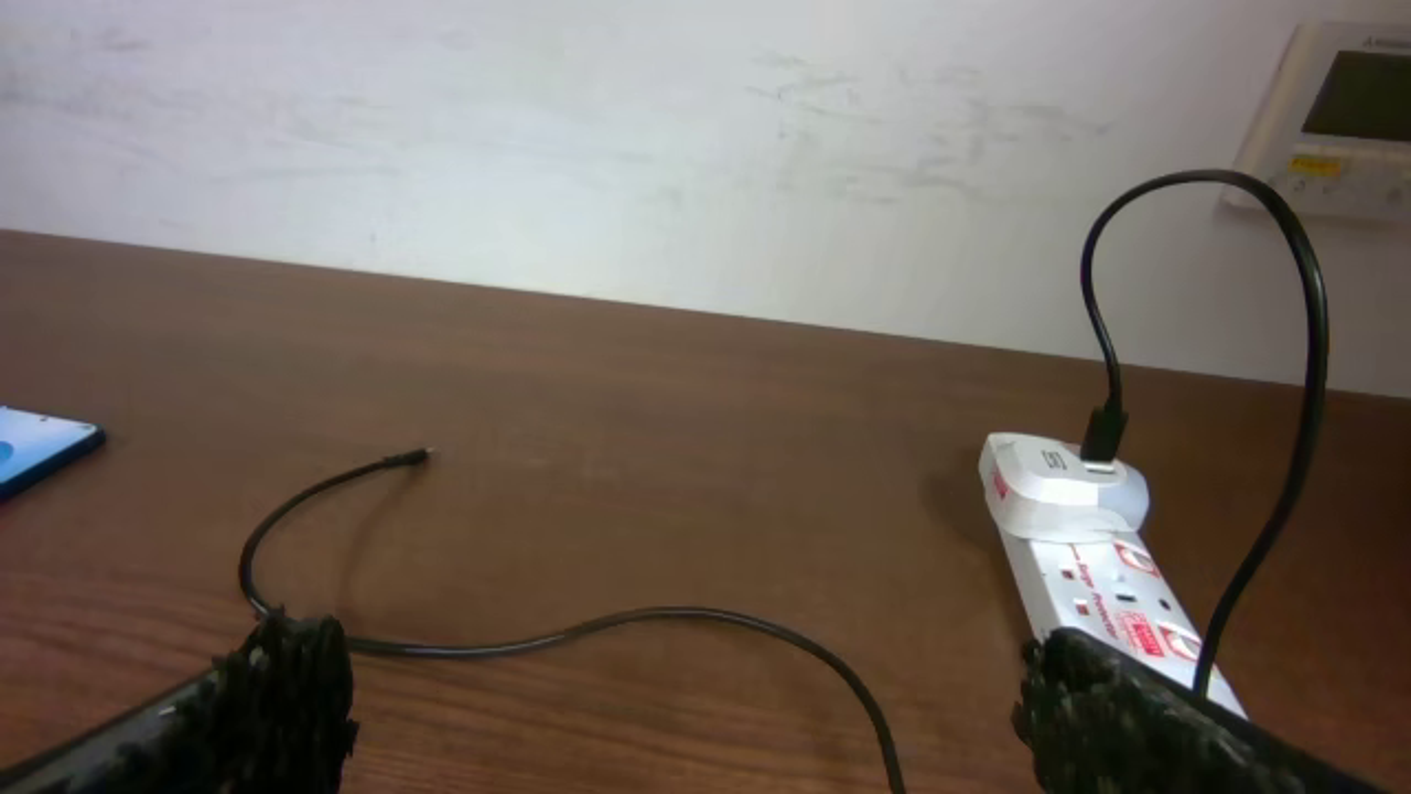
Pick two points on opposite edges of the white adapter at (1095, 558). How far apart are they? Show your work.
True span ≈ 6.6 cm
Edge pixels: (1018, 586), (1141, 543)
Span in pixels = √((1141 − 1018)² + (586 − 543)²) = 130 px
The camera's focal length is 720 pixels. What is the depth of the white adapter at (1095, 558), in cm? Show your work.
Depth = focal length × true span ÷ span in pixels = 720 × 6.6 ÷ 130 = 36.6 cm
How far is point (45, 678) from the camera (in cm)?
27.1
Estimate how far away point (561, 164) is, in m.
0.585
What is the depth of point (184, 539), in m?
0.339
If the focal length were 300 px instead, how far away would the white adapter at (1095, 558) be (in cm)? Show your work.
Depth = focal length × true span ÷ span in pixels = 300 × 6.6 ÷ 130 = 15.2 cm
